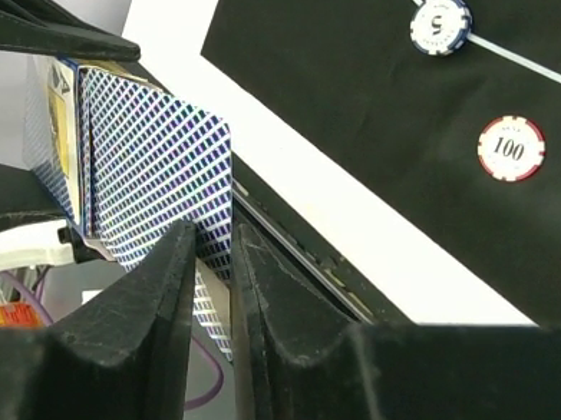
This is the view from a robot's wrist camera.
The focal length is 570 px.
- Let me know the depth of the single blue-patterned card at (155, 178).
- 160 millimeters
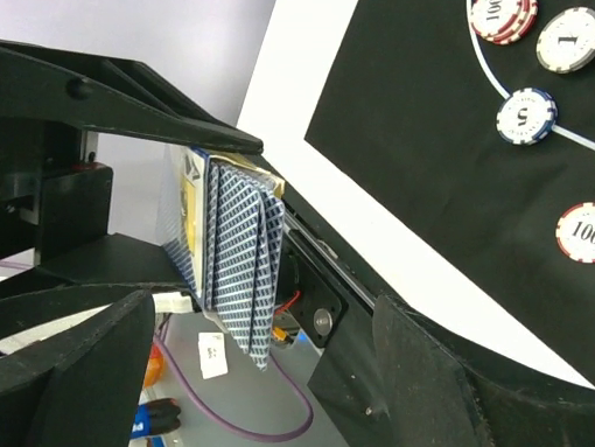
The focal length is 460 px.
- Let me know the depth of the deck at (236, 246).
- 159 millimeters
